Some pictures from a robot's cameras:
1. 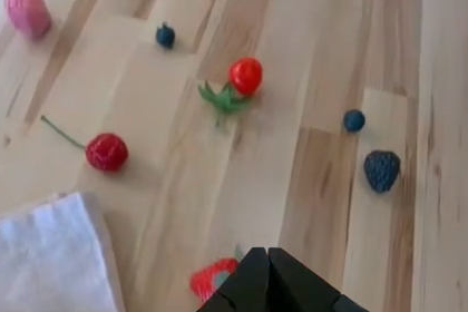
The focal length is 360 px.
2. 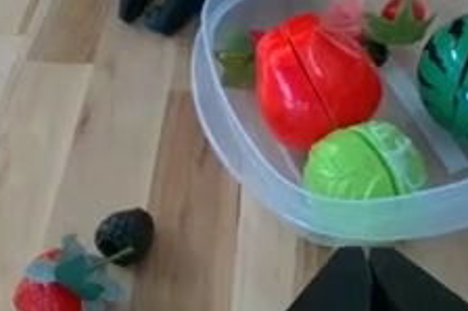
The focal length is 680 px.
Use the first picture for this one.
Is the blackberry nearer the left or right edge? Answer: right
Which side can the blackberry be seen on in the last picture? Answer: left
